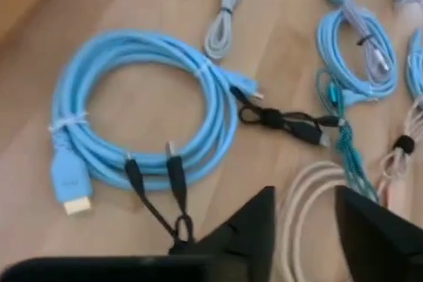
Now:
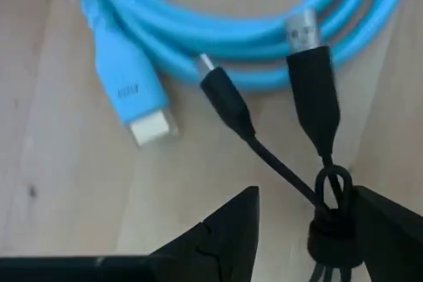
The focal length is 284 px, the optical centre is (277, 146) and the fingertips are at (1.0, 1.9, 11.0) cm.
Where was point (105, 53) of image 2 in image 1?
[61, 162]
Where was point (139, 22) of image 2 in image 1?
[86, 148]
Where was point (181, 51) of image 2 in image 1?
[108, 166]
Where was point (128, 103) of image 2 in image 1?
[68, 189]
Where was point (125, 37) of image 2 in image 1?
[76, 155]
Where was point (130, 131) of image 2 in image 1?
[63, 207]
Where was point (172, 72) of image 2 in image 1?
[98, 176]
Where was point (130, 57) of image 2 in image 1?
[77, 165]
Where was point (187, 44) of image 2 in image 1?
[112, 163]
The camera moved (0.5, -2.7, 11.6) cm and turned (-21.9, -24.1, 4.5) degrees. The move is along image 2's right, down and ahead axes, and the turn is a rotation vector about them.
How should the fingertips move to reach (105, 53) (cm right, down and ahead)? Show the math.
Match in image 1: (61, 162)
Lens distortion: small
With the camera's turn undone = (61, 162) rotated by (21.9, 24.1, -4.5) degrees = (204, 67)
Parallax in x = 204 - 105 = 99 px
Pixels from centre = 204 - 277 = -73 px
Depth = (focal length · move right - pixels from centre · move ahead) / parallax = (284 · 0.5 - (-73) · 11.6) / 99 = (142 - (-846.8)) / 99 = 988.8 / 99 = 10.0 cm
Right of the camera = (x - centre x) · depth / focal length = (105 - 277) · 10.0 / 284 = -6.1 cm
Down from the camera = (y - centre y) · depth / focal length = (53 - 146) · 10.0 / 284 = -3.3 cm
From the fingertips = (right, down, depth) - fingertips = (-6.1, -3.3, 10.0) - (1.0, 1.9, 11.0) = (-7.1, -5.2, -1.0) cm
Between the fingers? no
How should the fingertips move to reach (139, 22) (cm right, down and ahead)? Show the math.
Match in image 1: (86, 148)
Lens distortion: small
With the camera's turn undone = (86, 148) rotated by (21.9, 24.1, -4.5) degrees = (219, 51)
Parallax in x = 219 - 139 = 80 px
Pixels from centre = 219 - 277 = -58 px
Depth = (focal length · move right - pixels from centre · move ahead) / parallax = (284 · 0.5 - (-58) · 11.6) / 80 = (142 - (-672.8)) / 80 = 814.8 / 80 = 10.2 cm
Right of the camera = (x - centre x) · depth / focal length = (139 - 277) · 10.2 / 284 = -5.0 cm
Down from the camera = (y - centre y) · depth / focal length = (22 - 146) · 10.2 / 284 = -4.5 cm
From the fingertips = (right, down, depth) - fingertips = (-5.0, -4.5, 10.2) - (1.0, 1.9, 11.0) = (-6.0, -6.4, -0.8) cm
Between the fingers? no
